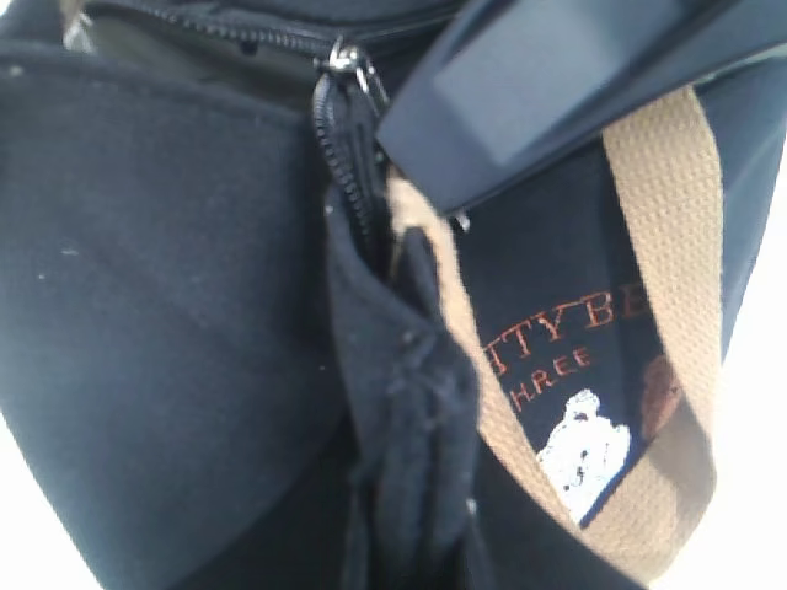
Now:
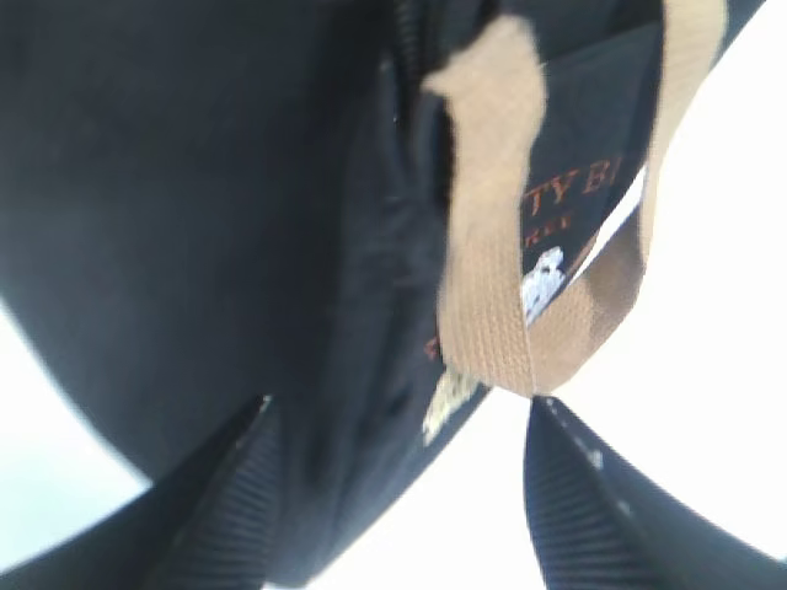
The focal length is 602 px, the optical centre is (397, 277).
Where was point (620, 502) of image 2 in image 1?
on the gripper
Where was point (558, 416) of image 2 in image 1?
on the gripper
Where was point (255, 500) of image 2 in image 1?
on the gripper
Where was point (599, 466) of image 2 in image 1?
on the gripper
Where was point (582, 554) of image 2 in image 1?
on the gripper
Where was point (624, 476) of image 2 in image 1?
on the gripper
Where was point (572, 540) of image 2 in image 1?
on the gripper
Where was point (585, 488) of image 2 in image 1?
on the gripper
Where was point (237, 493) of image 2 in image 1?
on the gripper
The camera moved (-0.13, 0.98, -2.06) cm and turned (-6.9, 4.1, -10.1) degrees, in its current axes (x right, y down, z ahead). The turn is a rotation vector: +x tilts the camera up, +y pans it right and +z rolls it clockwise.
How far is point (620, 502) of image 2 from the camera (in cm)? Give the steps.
In image 1: it moves with the camera, so can't triangulate
Estimated depth ~ 8.0 cm
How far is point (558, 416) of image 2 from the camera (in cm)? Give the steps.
In image 1: it moves with the camera, so can't triangulate
Estimated depth ~ 10.5 cm
